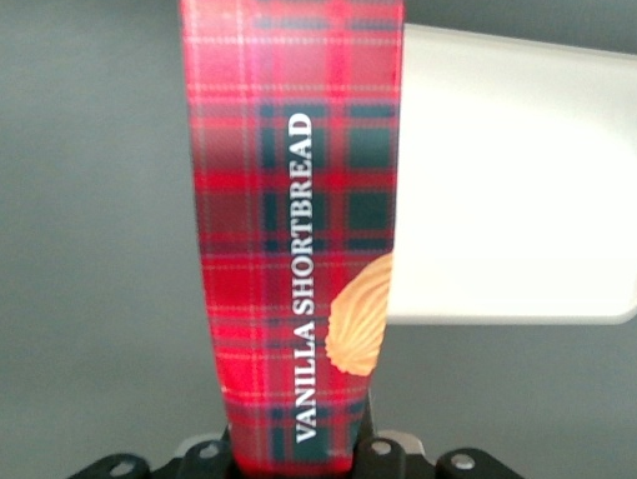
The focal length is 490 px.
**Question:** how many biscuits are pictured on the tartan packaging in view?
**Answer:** just one

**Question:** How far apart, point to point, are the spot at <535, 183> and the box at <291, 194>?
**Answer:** 17.4 inches

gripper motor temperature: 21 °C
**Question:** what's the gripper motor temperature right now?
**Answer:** the gripper motor is at 21 °C.

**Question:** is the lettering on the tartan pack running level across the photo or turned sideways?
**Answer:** it's turned sideways, reading from bottom to top.

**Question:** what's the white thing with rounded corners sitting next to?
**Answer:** it's next to the red tartan shortbread package.

